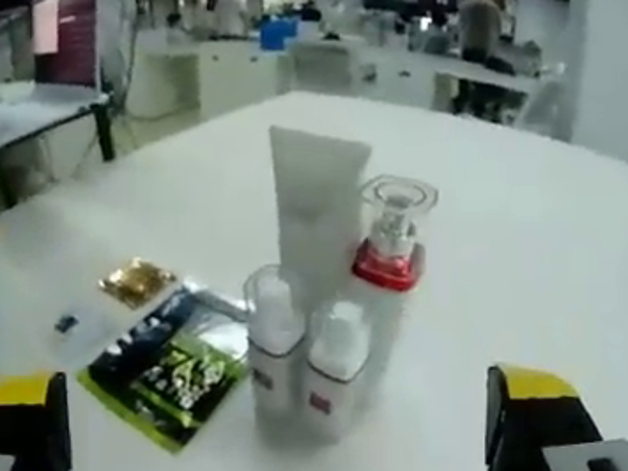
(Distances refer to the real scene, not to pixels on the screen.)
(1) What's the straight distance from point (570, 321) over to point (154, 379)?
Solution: 41.1 cm.
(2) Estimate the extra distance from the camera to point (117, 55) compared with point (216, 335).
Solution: 27.4 cm.
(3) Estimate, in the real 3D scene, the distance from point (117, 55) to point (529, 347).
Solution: 78.7 cm.
